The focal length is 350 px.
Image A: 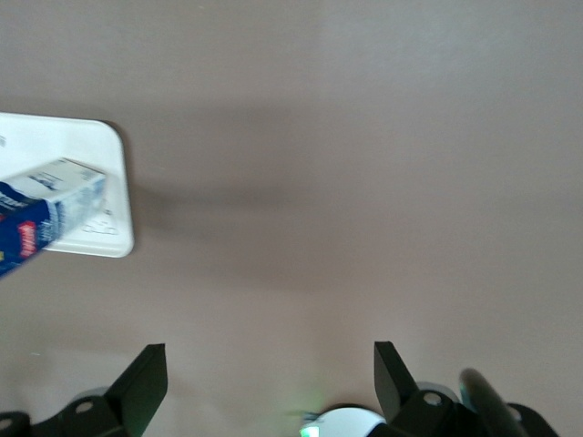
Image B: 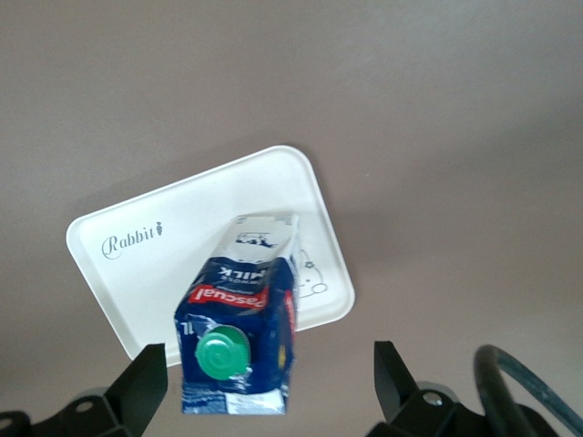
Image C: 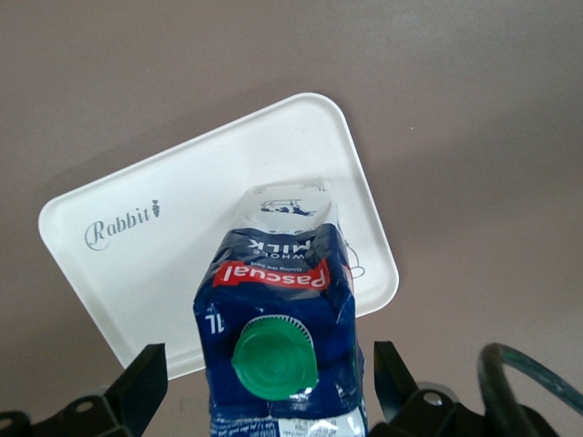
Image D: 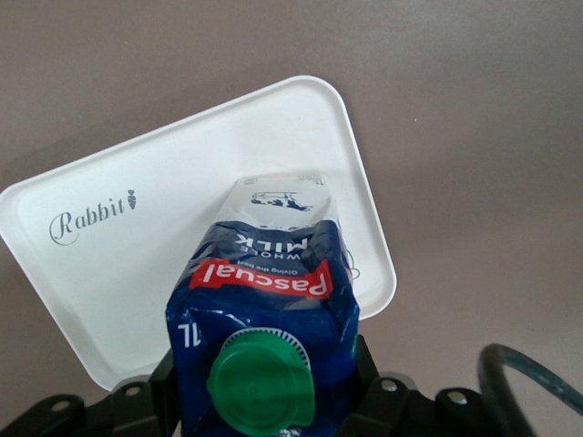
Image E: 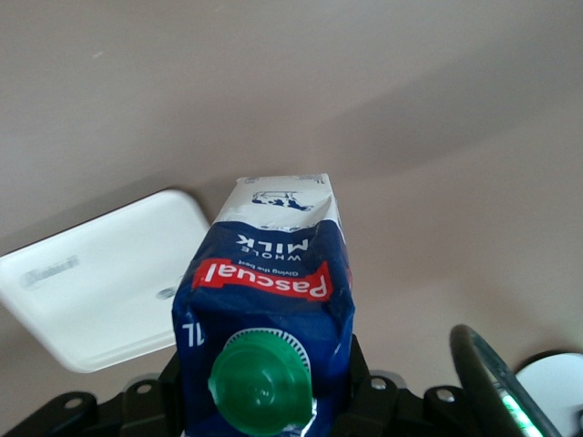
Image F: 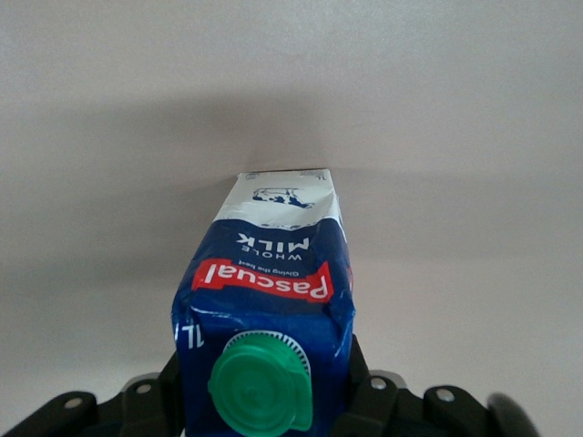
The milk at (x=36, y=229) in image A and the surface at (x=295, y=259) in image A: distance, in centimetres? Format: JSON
{"answer_cm": 34.3}
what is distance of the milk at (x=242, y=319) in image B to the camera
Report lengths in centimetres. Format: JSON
{"answer_cm": 22.7}
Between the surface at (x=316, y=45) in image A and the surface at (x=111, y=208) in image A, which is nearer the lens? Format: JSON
{"answer": "surface at (x=316, y=45) in image A"}
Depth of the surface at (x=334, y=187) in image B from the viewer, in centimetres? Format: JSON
{"answer_cm": 38.9}
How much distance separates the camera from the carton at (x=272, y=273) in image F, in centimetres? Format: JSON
{"answer_cm": 14.2}
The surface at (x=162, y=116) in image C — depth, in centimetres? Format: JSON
{"answer_cm": 31.1}
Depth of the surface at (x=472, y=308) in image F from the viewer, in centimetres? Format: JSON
{"answer_cm": 34.8}
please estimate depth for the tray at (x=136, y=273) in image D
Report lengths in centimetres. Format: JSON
{"answer_cm": 31.3}
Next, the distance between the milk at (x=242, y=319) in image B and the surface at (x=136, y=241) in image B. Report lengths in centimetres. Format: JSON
{"answer_cm": 24.7}
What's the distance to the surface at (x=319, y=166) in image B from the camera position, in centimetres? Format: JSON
{"answer_cm": 38.3}
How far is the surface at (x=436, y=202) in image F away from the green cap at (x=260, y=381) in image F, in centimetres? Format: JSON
{"answer_cm": 24.0}
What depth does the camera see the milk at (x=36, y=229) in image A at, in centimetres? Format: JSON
{"answer_cm": 41.8}
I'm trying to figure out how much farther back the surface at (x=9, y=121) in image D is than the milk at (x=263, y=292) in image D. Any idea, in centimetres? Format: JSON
{"answer_cm": 16.0}
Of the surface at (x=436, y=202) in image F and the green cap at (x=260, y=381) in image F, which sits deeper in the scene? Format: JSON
{"answer": "surface at (x=436, y=202) in image F"}
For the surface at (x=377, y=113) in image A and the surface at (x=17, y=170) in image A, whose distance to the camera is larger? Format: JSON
{"answer": "surface at (x=17, y=170) in image A"}
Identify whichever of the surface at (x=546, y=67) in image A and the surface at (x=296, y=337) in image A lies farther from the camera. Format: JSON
{"answer": "surface at (x=296, y=337) in image A"}
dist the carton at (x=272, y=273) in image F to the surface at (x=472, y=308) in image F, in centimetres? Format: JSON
{"answer_cm": 28.6}
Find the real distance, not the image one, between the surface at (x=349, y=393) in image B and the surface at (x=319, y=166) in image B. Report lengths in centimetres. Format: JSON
{"answer_cm": 30.4}
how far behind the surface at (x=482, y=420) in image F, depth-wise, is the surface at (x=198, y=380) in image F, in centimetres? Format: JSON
{"answer_cm": 2.7}
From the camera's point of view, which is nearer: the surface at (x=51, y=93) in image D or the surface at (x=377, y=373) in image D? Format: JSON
{"answer": "surface at (x=377, y=373) in image D"}
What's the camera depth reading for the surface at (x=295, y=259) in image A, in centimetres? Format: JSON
{"answer_cm": 55.5}
